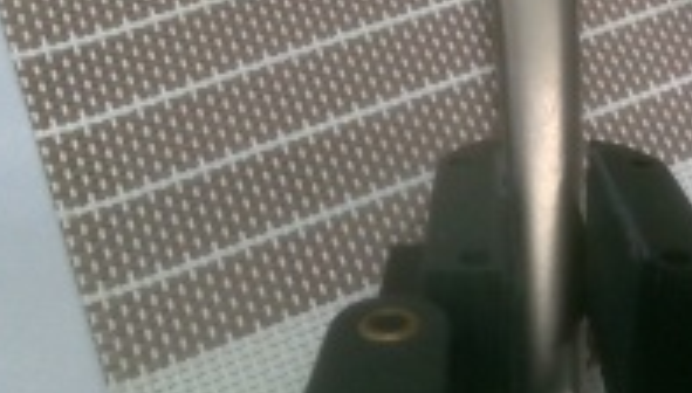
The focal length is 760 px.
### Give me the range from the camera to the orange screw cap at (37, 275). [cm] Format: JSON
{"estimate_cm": null}

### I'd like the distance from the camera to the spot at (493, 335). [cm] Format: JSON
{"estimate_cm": 7.3}

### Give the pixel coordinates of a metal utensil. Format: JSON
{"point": [521, 1]}

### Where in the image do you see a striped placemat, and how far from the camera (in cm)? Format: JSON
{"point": [254, 1], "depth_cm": 11.9}

